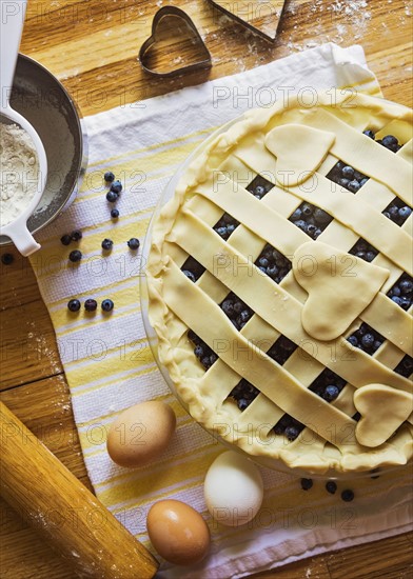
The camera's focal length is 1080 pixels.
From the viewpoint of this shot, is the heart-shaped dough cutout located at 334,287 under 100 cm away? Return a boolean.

True

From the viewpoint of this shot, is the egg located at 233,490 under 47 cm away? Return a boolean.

False

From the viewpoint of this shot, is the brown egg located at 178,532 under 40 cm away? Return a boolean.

False

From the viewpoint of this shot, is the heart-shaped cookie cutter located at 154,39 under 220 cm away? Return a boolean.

True

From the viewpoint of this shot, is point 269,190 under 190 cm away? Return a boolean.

True

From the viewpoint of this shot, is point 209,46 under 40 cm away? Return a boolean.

False

